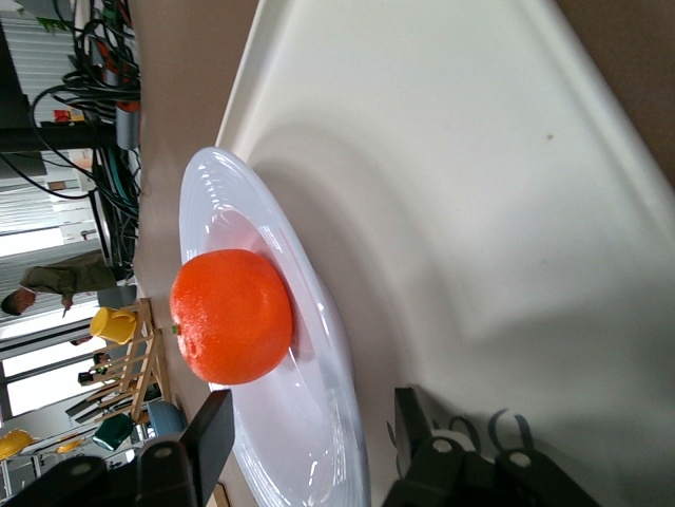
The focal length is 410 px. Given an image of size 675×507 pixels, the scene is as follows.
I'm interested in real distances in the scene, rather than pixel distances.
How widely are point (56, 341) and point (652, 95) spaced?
1.332 meters

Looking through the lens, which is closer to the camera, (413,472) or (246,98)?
(413,472)

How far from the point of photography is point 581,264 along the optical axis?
9.3 centimetres

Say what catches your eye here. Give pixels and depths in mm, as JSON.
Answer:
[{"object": "plate", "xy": [207, 201], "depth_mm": 226}, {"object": "tray", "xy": [455, 158], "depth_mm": 116}]

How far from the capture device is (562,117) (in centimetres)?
8.8

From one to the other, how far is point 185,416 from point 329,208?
784mm

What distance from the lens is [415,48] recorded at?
0.392 ft

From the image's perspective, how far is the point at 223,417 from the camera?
0.474ft

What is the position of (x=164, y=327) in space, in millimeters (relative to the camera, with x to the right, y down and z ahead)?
(-346, 143, 799)

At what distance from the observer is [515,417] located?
11.9cm

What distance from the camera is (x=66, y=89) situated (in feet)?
1.770

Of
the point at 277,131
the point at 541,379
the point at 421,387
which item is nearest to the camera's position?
the point at 541,379

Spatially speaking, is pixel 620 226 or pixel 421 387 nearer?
pixel 620 226

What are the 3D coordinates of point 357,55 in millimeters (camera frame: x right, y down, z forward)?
(6, -70, 142)

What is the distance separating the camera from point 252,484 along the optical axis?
276mm

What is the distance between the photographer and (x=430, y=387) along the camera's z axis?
5.84 inches

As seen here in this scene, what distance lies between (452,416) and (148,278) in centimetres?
81.5

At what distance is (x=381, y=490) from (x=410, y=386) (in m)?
0.073
